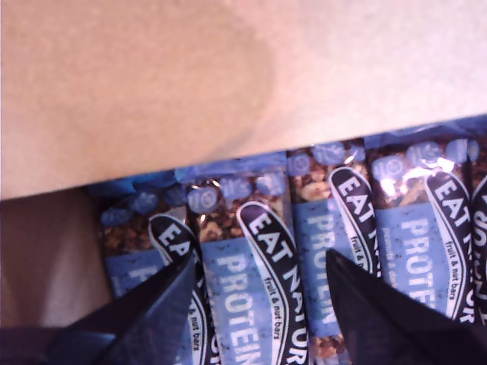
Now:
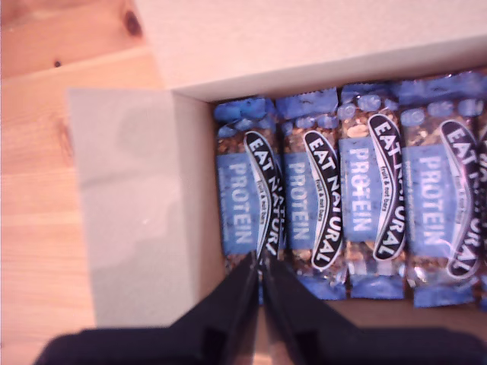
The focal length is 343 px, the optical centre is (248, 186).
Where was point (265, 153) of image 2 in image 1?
[187, 244]
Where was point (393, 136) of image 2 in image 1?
[364, 196]
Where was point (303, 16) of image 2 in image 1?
[256, 68]
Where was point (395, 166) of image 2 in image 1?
[369, 235]
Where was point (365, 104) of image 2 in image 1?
[324, 155]
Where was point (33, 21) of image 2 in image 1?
out of view
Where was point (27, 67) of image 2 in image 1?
out of view
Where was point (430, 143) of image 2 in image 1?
[412, 201]
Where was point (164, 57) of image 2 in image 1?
out of view
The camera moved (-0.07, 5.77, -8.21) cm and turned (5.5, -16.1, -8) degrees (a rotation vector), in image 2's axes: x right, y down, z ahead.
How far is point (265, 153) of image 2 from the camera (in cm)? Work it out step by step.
Same point in image 1: (187, 244)
Lens distortion: small
Corrected for the turn = (187, 244) rotated by (-5.5, 16.1, 8) degrees = (274, 275)
Parallax in y = 275 − 153 = 122 px
Pixels from centre = 275 − 186 = 89 px
Depth = (focal length × move down − pixels from centre × move ahead) ÷ parallax = (343 × 5.77 − 89 × (-8.21)) ÷ 122 = (1979.11 − (-730.69)) ÷ 122 = 2709.8 ÷ 122 = 22.2 cm
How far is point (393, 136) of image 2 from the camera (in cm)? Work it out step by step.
Same point in image 1: (364, 196)
Lens distortion: small
Corrected for the turn = (364, 196) rotated by (-5.5, 16.1, 8) degrees = (482, 260)
Parallax in y = 260 − 136 = 124 px
Pixels from centre = 260 − 186 = 74 px
Depth = (focal length × move down − pixels from centre × move ahead) ÷ parallax = (343 × 5.77 − 74 × (-8.21)) ÷ 124 = (1979.11 − (-607.54)) ÷ 124 = 2586.65 ÷ 124 = 20.9 cm
